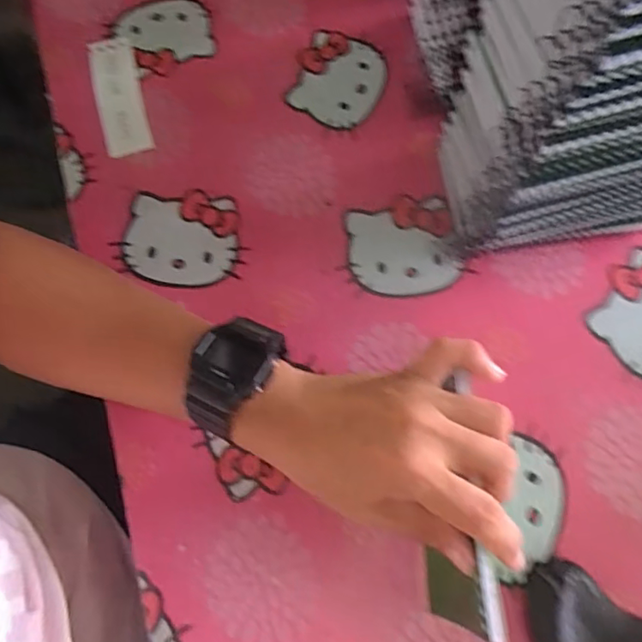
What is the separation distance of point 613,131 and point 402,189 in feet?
0.492

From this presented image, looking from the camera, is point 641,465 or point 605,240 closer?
point 641,465

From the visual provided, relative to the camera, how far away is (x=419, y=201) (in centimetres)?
40.0

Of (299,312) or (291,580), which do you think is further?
(299,312)

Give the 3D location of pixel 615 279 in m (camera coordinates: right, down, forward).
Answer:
(0.197, -0.028, 0.386)

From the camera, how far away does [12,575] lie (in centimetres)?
28.6

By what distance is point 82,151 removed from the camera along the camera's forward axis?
0.409m

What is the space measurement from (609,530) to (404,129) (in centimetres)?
29.4

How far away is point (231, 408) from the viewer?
270mm

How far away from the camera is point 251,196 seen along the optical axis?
1.301 feet

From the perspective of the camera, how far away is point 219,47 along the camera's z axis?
1.449 feet

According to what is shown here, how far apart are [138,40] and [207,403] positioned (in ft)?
1.054

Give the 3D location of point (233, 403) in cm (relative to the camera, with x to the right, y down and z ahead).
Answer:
(-4.2, 3.9, 27.0)

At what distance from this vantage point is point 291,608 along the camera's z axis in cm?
32.0

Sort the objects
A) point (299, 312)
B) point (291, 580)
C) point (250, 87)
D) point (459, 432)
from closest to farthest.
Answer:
1. point (459, 432)
2. point (291, 580)
3. point (299, 312)
4. point (250, 87)

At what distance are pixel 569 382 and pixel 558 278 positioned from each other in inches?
2.79

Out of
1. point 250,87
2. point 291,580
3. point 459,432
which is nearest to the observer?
point 459,432

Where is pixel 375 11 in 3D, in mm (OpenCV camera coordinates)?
(43, -245, 448)

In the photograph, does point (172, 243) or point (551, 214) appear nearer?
point (551, 214)

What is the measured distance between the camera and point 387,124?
1.380ft

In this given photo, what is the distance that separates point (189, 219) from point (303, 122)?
114mm

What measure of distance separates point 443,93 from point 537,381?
213 millimetres

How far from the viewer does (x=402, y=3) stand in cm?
43.8
